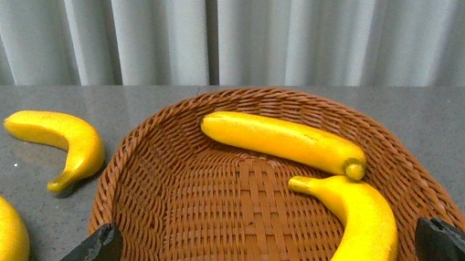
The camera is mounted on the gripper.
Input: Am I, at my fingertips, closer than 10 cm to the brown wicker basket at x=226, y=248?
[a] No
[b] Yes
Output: a
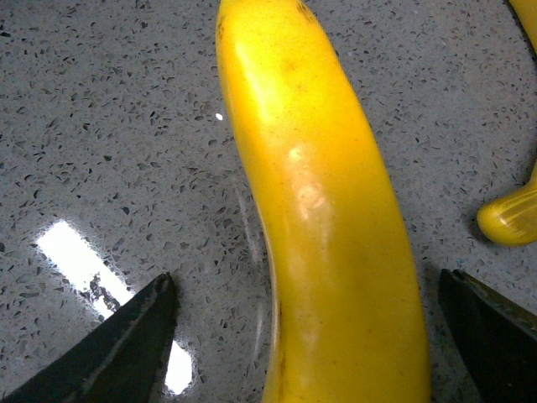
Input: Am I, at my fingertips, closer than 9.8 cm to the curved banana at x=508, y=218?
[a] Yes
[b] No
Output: a
